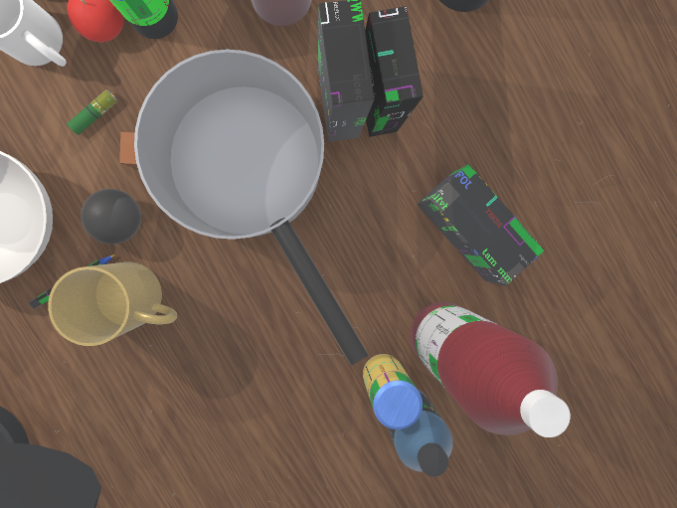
The box at (x=344, y=69) lies at roughly 475 millimeters from the camera.
Straight-line distance, pixel (x=163, y=157) to the box at (x=344, y=69): 268 millimeters.
Of the two, pixel (x=450, y=195) and pixel (x=522, y=444), the one nearest the camera is pixel (x=450, y=195).
The camera is separated from the mug at (x=0, y=13) by 612 millimeters.
The real-world distance between the mug at (x=0, y=13) and pixel (x=121, y=206) is approximately 279 millimeters.
